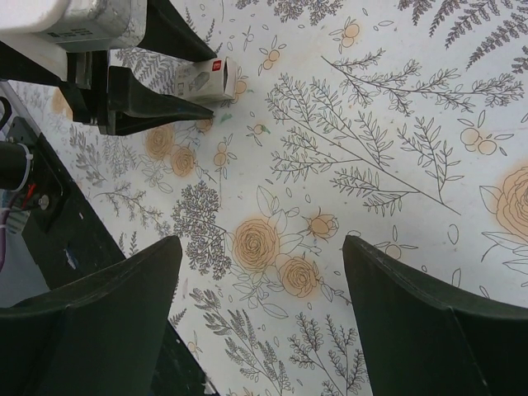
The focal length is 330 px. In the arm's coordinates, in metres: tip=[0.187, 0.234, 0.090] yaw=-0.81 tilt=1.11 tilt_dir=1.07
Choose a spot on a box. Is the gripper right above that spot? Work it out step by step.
Box: at (206, 82)
Going straight down, the gripper lands at: (323, 245)
Gap right in the image ≈ -0.087 m
Gap up in the image ≈ 0.132 m
Image right, in the arm's axes = (cos(yaw), sin(yaw)) = (cos(-0.81), sin(-0.81)) = (0.689, -0.724)
Image up, in the arm's axes = (-sin(yaw), cos(yaw)) = (0.724, 0.689)
Move = gap right * image right + gap up * image up = -0.087 * (0.689, -0.724) + 0.132 * (0.724, 0.689) = (0.036, 0.154) m
Goal = tip + move = (0.187, 0.234) + (0.036, 0.154) = (0.223, 0.388) m
Distance to move = sqrt(0.036^2 + 0.154^2) = 0.158 m
Lined up (within 0.02 m)? 0.158 >= 0.02, so no
